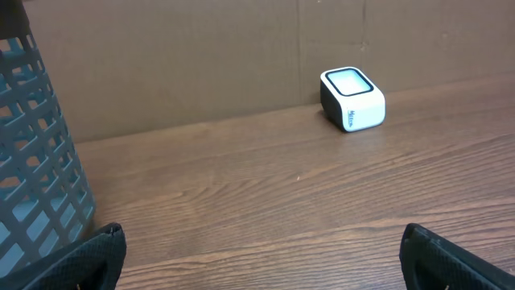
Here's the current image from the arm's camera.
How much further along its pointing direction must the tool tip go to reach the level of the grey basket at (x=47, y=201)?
12.1 cm
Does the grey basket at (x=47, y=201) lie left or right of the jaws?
Left
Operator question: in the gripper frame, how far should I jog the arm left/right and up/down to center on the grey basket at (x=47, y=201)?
19.6 cm to the left, 8.0 cm down
